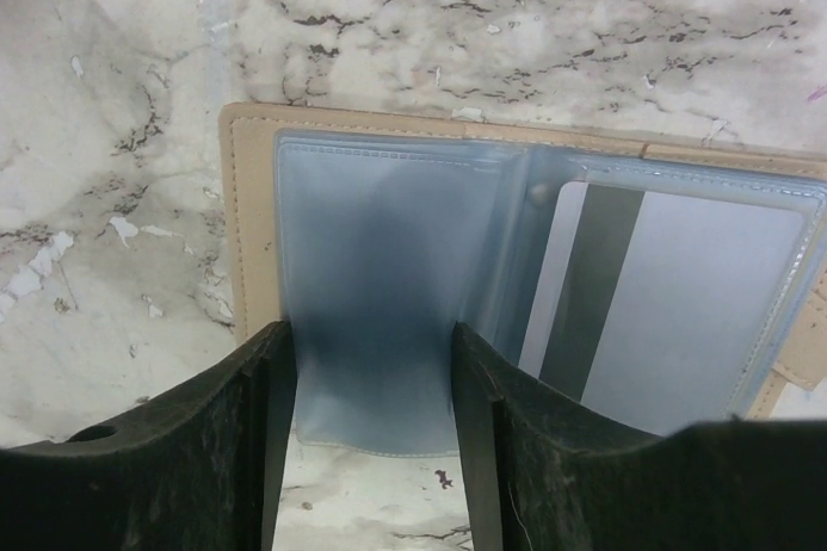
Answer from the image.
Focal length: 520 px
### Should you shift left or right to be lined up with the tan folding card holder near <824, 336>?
right

